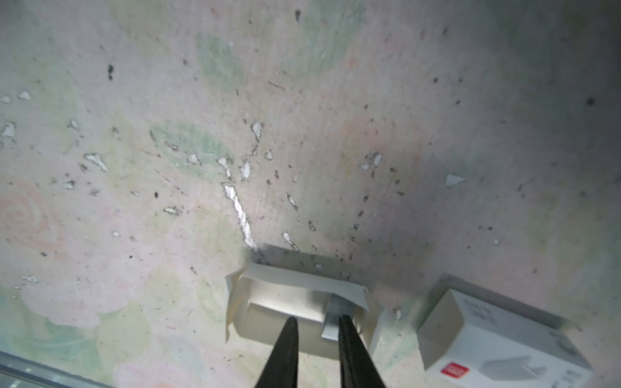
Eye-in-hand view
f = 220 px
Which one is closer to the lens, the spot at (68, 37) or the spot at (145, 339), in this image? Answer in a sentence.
Out of the spot at (68, 37) and the spot at (145, 339), closest to the camera is the spot at (68, 37).
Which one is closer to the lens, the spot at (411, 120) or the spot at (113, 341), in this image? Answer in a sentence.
Out of the spot at (411, 120) and the spot at (113, 341), closest to the camera is the spot at (411, 120).
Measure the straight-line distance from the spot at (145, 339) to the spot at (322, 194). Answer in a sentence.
The straight-line distance between the spot at (145, 339) and the spot at (322, 194) is 13.7 cm.
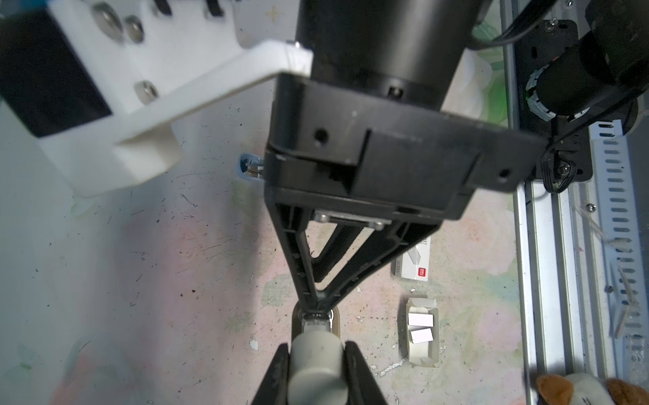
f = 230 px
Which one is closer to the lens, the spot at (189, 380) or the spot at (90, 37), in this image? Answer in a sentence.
Out of the spot at (189, 380) and the spot at (90, 37), closest to the camera is the spot at (90, 37).
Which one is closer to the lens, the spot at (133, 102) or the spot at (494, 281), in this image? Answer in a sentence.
Out of the spot at (133, 102) and the spot at (494, 281), closest to the camera is the spot at (133, 102).
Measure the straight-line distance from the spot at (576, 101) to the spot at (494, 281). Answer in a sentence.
The straight-line distance between the spot at (576, 101) and the spot at (494, 281) is 20.2 cm.
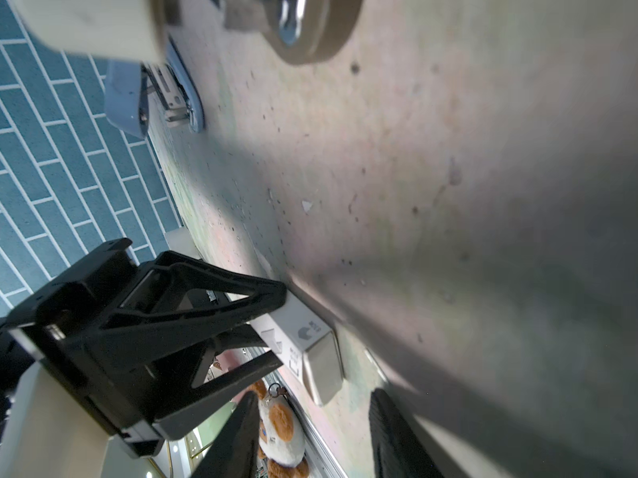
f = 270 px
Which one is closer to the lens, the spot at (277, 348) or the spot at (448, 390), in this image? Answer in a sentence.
Out of the spot at (277, 348) and the spot at (448, 390), closest to the camera is the spot at (448, 390).
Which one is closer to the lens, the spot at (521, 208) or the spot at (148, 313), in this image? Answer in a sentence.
Out of the spot at (521, 208) and the spot at (148, 313), closest to the camera is the spot at (521, 208).
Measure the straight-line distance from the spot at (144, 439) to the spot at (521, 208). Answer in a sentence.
The straight-line distance between the spot at (144, 439) and the spot at (521, 208) is 16.7 cm.
